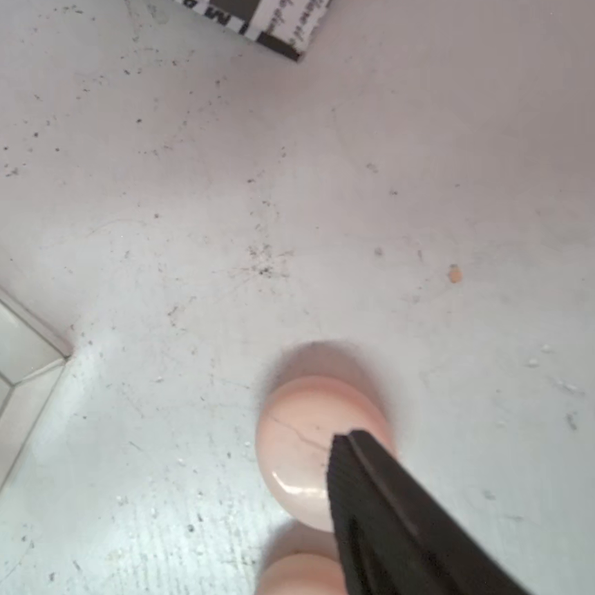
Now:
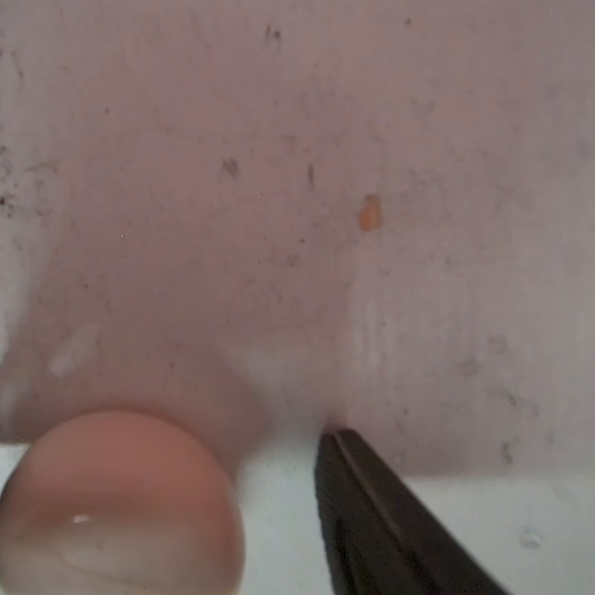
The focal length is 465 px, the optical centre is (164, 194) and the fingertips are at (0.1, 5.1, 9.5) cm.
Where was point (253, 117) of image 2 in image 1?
[388, 229]
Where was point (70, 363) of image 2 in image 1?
[297, 357]
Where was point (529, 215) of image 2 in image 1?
[543, 274]
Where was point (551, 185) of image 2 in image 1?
[551, 258]
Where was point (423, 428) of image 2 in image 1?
[510, 401]
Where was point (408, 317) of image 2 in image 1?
[486, 330]
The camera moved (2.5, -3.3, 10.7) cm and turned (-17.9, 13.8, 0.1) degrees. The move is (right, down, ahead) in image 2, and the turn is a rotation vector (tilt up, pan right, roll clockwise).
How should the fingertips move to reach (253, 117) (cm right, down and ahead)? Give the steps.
Match in image 1: (388, 229)
Lens distortion: small, but non-square pixels can throw off triangulation
Estimated depth ≈ 8.1 cm
Right of the camera ≈ 1.6 cm
Down from the camera ≈ -1.2 cm
Offset = (right, down, depth) − fingertips = (1.6, -1.2, 8.1) − (0.1, 5.1, 9.5) = (1.5, -6.3, -1.4) cm
Between the fingers? no
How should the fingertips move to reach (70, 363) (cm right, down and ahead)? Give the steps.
Match in image 1: (297, 357)
Lens distortion: small
Without the rotation = (297, 357) rotated by (17.9, -13.8, -0.1) degrees = (177, 202)
Shift in y = 202 − 363 = -161 px
Pixels from centre = 202 − 194 = 8 px
Depth = (focal length × move down − pixels from centre × move ahead) / shift = (465 × (-3.3) − 8 × 10.7) / (-161) = (-1534.5 − 85.6) / (-161) = -1620.1 / (-161) = 10.1 cm
Right of the camera ≈ -2.1 cm
Down from the camera ≈ 3.4 cm
Offset = (right, down, depth) − fingertips = (-2.1, 3.4, 10.1) − (0.1, 5.1, 9.5) = (-2.2, -1.7, 0.6) cm
Between the fingers? maybe
